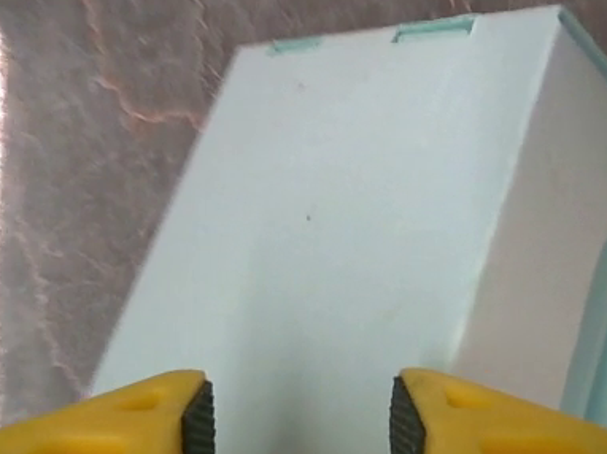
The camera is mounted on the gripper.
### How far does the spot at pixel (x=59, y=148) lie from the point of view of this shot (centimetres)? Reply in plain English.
From where the picture was taken, the spot at pixel (x=59, y=148) is about 20 centimetres away.

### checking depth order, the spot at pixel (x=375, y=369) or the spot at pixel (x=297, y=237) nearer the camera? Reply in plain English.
In the comparison between the spot at pixel (x=375, y=369) and the spot at pixel (x=297, y=237), the closer to the camera is the spot at pixel (x=375, y=369).

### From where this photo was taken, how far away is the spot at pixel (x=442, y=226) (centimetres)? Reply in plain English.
From the lens, the spot at pixel (x=442, y=226) is about 12 centimetres away.

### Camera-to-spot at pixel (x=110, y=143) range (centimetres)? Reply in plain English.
The distance from the camera to the spot at pixel (x=110, y=143) is 20 centimetres.

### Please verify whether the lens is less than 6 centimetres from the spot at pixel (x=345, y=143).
No.

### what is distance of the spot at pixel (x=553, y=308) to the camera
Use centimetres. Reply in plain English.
The estimated depth of the spot at pixel (x=553, y=308) from the camera is 12 centimetres.

